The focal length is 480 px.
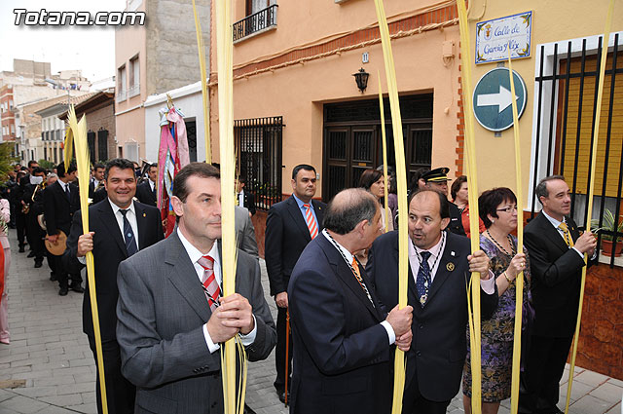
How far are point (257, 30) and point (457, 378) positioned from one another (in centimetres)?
931

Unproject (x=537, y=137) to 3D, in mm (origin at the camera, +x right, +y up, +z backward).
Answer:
(2481, 758, -5254)

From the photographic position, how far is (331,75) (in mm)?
8469

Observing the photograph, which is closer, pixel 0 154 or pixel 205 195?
pixel 205 195

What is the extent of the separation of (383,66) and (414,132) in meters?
1.11

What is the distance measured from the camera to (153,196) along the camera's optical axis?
7883mm

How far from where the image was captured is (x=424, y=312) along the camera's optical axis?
273 centimetres

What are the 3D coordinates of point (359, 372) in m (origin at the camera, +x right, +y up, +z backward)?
(0.24, -0.82, -2.36)

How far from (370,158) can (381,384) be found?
5902mm

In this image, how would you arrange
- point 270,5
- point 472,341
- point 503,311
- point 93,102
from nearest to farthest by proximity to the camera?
point 472,341 → point 503,311 → point 270,5 → point 93,102

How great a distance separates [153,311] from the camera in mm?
1972

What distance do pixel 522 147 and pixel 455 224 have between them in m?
1.54

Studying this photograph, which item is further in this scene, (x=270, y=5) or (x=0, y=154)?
(x=270, y=5)

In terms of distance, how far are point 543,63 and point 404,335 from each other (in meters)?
4.42

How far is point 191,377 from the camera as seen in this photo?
6.72 ft

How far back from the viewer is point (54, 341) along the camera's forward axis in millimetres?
5672

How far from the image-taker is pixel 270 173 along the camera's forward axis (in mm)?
10500

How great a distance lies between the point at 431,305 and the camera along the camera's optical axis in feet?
8.96

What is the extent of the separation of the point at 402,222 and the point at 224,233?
64 cm

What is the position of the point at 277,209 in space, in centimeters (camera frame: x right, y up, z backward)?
(-31, -3, -440)

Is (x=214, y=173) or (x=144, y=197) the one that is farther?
(x=144, y=197)

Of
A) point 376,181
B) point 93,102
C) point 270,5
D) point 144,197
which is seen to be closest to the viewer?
point 376,181

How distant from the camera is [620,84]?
4.85m
